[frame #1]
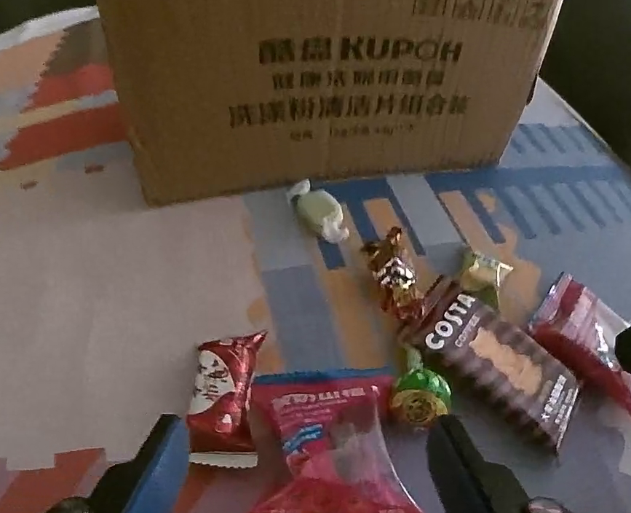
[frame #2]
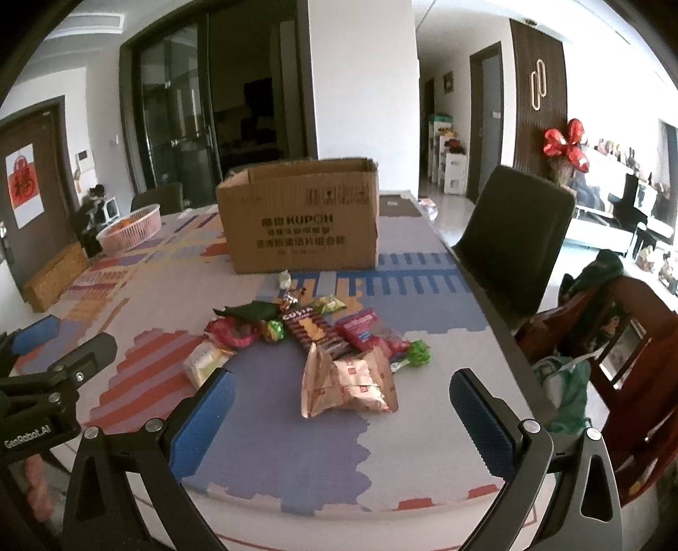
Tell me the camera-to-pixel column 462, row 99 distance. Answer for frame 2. 2702mm
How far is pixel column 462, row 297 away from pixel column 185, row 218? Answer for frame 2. 857mm
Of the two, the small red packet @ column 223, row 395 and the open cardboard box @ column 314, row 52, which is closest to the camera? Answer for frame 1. The small red packet
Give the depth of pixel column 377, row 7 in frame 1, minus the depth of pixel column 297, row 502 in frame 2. 37mm
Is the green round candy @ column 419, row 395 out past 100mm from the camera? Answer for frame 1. Yes
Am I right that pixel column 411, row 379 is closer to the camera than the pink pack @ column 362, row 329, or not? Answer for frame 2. Yes
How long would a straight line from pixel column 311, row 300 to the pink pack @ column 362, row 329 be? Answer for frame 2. 100mm
